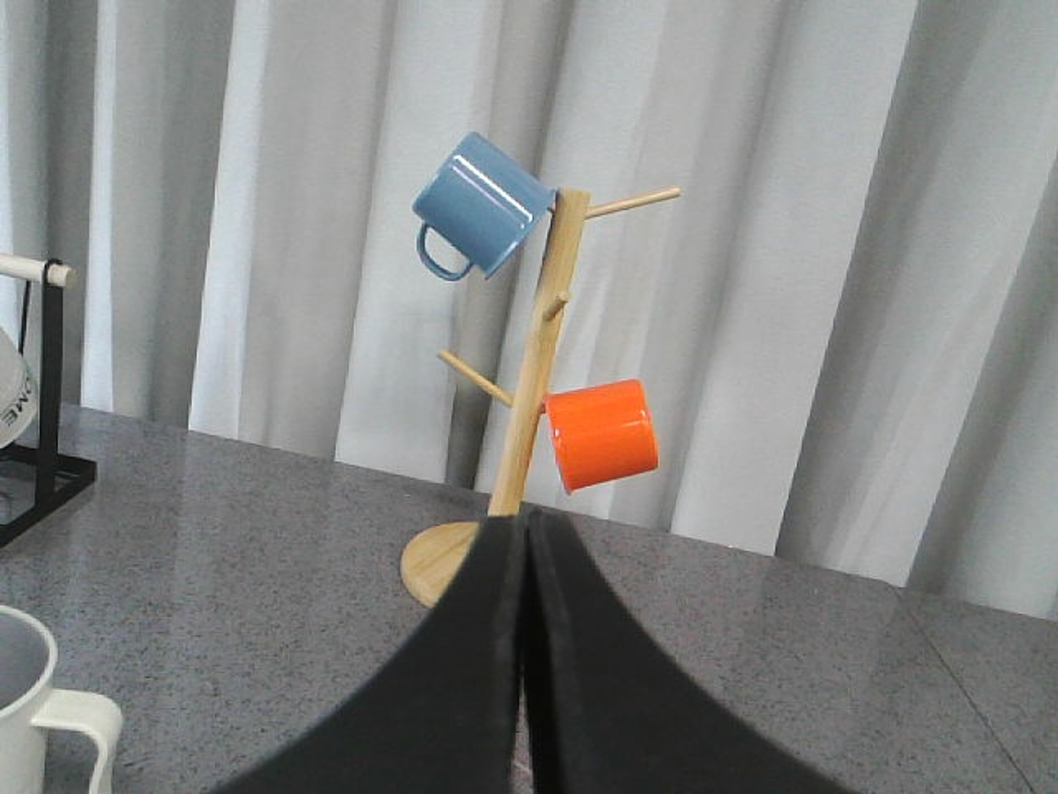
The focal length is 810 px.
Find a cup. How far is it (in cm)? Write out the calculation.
Position in the image: (483, 202)
Endpoints: (430, 182), (514, 247)
Span in the image = √((514 − 430)² + (247 − 182)²) = 106 px
Physical span ≈ 6.5 cm
Depth = focal length × physical span ÷ span in the image = 810 × 6.5 ÷ 106 = 49.7 cm
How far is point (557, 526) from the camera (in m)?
0.109
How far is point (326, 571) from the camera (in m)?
0.572
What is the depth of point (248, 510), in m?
0.630
